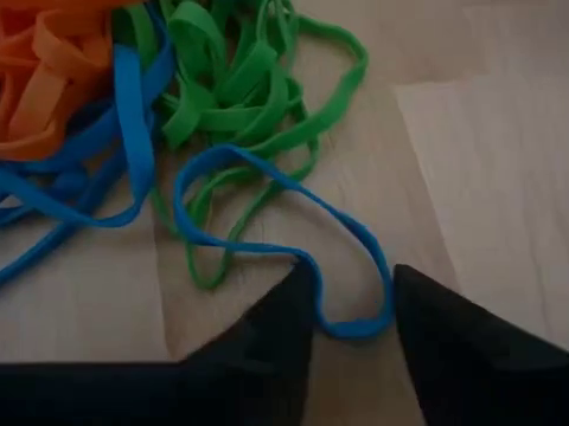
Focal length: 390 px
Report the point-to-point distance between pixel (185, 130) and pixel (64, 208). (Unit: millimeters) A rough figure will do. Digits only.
37
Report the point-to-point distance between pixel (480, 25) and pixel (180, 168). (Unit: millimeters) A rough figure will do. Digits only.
134
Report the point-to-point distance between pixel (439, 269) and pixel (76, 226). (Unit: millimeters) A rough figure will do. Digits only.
107
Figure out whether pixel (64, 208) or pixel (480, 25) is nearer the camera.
pixel (64, 208)
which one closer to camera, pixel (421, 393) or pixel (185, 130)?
pixel (421, 393)
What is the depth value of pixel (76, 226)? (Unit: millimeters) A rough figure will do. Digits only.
113
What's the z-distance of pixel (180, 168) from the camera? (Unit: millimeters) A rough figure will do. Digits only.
120
